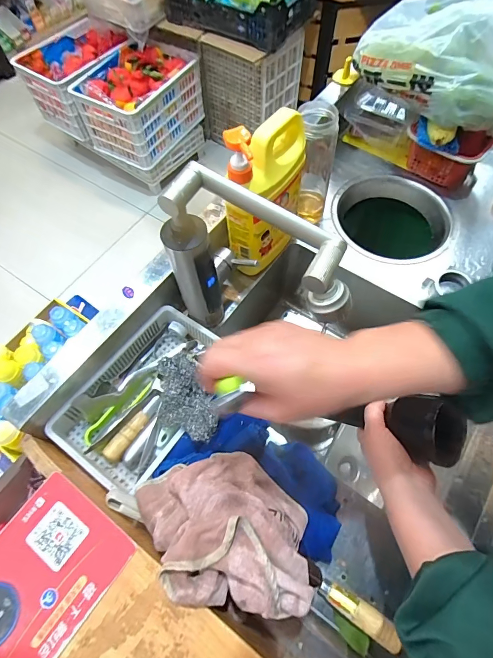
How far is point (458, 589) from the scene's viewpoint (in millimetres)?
292

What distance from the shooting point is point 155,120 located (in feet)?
4.969

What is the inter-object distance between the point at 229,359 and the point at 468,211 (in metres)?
0.663

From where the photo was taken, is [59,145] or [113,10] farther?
[59,145]

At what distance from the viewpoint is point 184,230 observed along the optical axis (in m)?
0.428

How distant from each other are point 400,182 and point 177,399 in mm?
628

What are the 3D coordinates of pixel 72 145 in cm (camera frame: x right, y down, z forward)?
(-92.3, -97.3, 195.2)

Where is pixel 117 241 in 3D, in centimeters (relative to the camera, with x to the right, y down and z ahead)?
(-59.5, -40.2, 169.6)

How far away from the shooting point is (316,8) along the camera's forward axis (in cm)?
147.7

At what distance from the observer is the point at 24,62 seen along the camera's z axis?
157.2 cm

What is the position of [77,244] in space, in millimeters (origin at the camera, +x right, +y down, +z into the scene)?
(-772, -384, 1679)

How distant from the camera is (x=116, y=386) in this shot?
50.5 cm

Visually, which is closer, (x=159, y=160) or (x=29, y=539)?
(x=29, y=539)

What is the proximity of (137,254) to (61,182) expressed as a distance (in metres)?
0.519

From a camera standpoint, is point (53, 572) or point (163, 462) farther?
point (163, 462)

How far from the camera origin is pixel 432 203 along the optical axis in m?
0.731

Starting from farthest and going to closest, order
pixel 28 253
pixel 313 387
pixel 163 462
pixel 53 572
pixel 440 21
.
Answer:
pixel 28 253 → pixel 440 21 → pixel 163 462 → pixel 53 572 → pixel 313 387

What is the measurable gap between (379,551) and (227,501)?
0.234 metres

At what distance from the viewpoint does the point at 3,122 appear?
6.619 feet

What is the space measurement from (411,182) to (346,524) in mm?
645

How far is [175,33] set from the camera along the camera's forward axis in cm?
148.6

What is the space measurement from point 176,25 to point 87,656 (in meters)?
1.880

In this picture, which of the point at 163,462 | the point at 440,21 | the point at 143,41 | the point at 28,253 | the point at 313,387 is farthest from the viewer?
the point at 28,253
